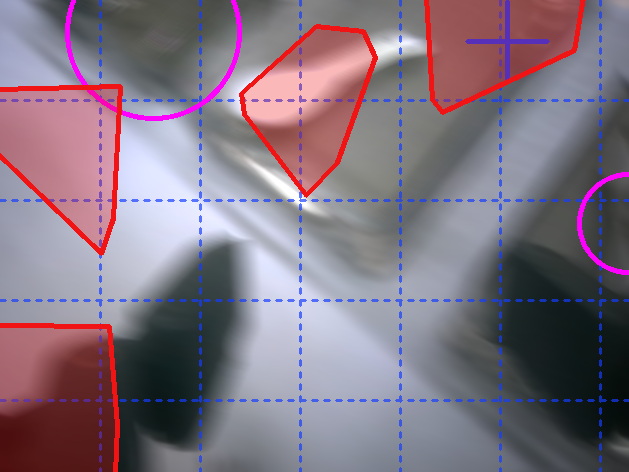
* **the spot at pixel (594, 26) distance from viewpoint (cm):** 27.9
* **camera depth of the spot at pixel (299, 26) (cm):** 29.1
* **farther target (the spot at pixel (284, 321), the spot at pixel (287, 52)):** spot at pixel (287, 52)
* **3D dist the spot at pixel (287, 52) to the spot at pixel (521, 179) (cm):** 17.7
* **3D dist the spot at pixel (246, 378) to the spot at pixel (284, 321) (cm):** 3.5
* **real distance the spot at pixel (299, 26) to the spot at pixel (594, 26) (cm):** 19.9
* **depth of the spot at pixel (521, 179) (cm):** 24.6
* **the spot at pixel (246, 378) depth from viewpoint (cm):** 22.7
